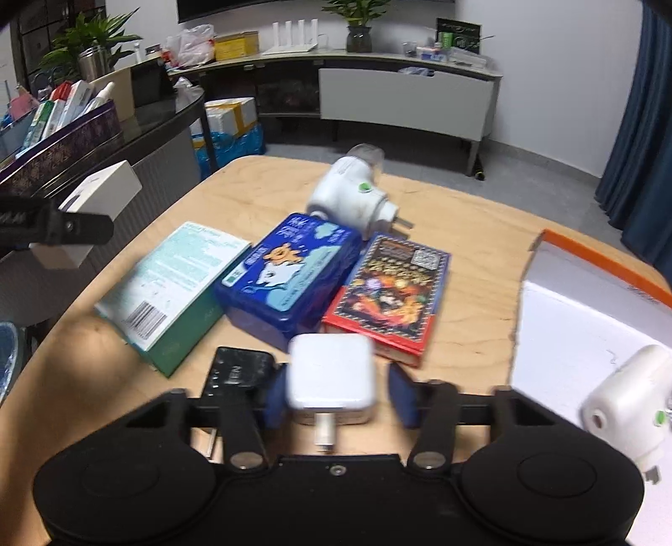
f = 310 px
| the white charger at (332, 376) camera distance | 119 mm. |
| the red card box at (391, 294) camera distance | 175 mm. |
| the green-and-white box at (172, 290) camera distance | 164 mm. |
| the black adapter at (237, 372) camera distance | 143 mm. |
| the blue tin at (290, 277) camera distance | 168 mm. |
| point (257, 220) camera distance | 261 mm. |
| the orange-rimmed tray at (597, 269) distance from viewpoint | 166 mm. |
